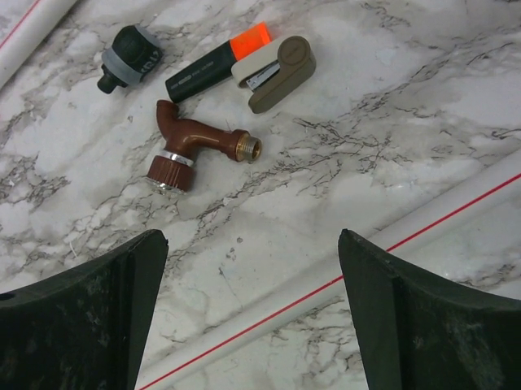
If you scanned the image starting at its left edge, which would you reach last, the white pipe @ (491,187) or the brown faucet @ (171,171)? The white pipe
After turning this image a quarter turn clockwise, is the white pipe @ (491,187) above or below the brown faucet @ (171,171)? Below
